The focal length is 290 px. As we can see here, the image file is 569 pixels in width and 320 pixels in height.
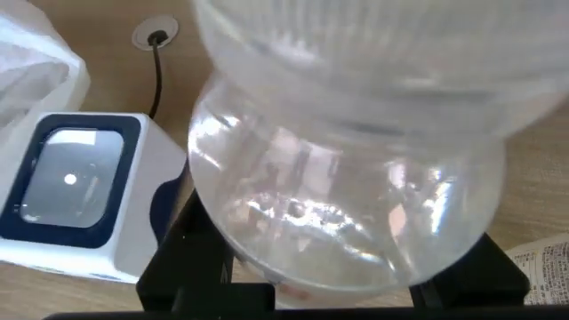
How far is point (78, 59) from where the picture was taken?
0.830 feet

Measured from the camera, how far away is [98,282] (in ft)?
0.704

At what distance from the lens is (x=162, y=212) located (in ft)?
0.698

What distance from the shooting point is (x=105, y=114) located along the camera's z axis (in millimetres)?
203
